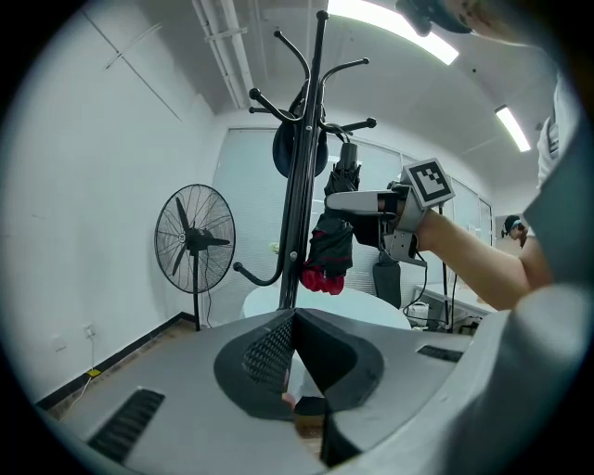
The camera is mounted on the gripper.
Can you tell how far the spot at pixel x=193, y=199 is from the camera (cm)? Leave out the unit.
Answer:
87.9
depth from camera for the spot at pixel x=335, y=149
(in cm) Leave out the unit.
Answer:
143.9
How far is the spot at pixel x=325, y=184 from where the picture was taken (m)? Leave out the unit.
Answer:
1.413
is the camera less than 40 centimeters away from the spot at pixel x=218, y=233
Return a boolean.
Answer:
false
